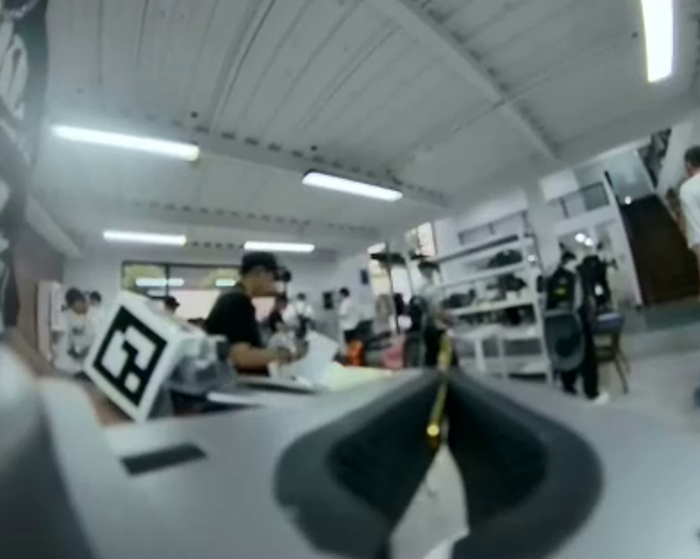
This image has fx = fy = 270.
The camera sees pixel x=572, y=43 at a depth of 104.9 cm.
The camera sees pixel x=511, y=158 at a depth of 284.6 cm.
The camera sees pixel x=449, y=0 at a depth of 102.6 cm.
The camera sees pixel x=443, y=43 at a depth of 118.1 cm.
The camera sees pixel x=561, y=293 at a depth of 163.5 cm.
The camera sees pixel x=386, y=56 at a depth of 153.9 cm.
